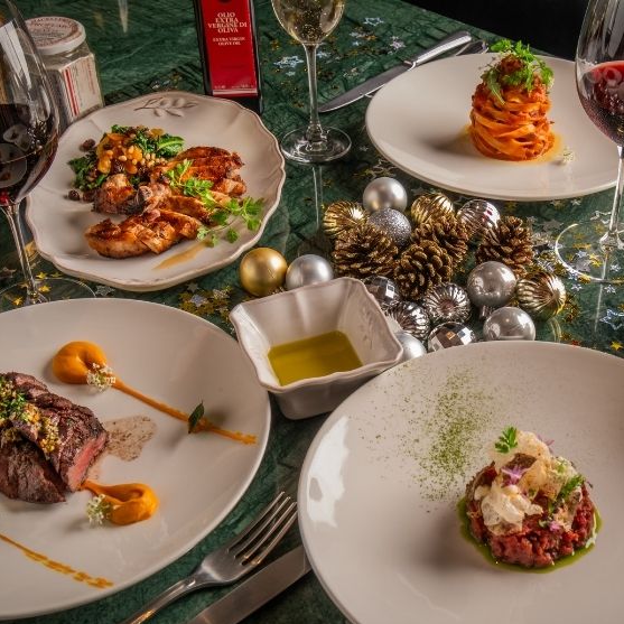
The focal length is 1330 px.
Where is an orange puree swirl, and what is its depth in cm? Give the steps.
Location: (99, 372)
Edges: (56, 354), (255, 441)
Size in the image = √((255 − 56)² + (441 − 354)²) = 217 px
Physical size ≈ 14.3 cm
Distance from the camera = focal length × physical size ÷ size in the image = 1330 × 14.3 ÷ 217 = 87.6 cm
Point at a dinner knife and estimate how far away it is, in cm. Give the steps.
Location: (397, 72)
Edges: (317, 111), (468, 33)
Size in the image = √((468 − 317)² + (111 − 33)²) = 170 px
Physical size ≈ 14.9 cm
Distance from the camera = focal length × physical size ÷ size in the image = 1330 × 14.9 ÷ 170 = 116.6 cm
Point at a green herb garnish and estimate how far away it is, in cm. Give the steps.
Location: (515, 68)
Edges: (484, 71), (550, 67)
Size in the image = √((550 − 484)² + (71 − 67)²) = 66 px
Physical size ≈ 5.1 cm
Distance from the camera = focal length × physical size ÷ size in the image = 1330 × 5.1 ÷ 66 = 102.8 cm
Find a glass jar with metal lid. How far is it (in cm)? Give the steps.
Location: (67, 64)
Edges: (48, 16), (86, 113)
Size in the image = √((86 − 48)² + (113 − 16)²) = 104 px
Physical size ≈ 8.5 cm
Distance from the camera = focal length × physical size ÷ size in the image = 1330 × 8.5 ÷ 104 = 108.7 cm
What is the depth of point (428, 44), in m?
1.23
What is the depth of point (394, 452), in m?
0.80
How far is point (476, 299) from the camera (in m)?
0.92
